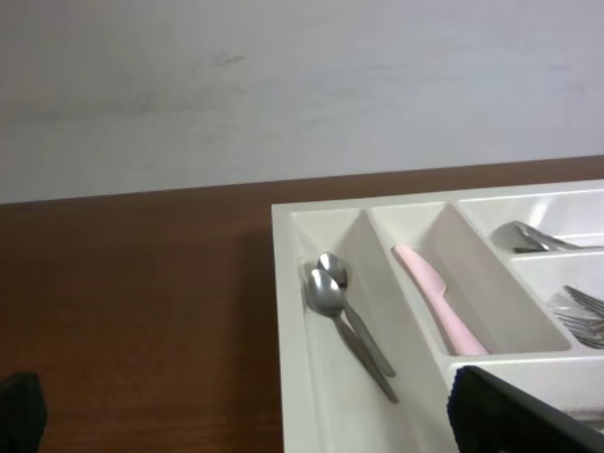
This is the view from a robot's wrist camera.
In gripper coordinates, the vertical delta from the gripper's pointing axis to the tray near (352, 435) is 154 mm down.
The large metal spoon near (330, 264) lies ahead of the gripper tips, along the gripper axis, by 266 mm.
Depth-wise, along the approach, the pink utensil near (465, 343) lies in front of the fingers by 177 mm.
The fingertips would draw even with the tray near (352, 435) after a forward move of 115 mm.
The horizontal offset in the image from the tool tip to the large metal spoon near (330, 264) is 71 mm right.
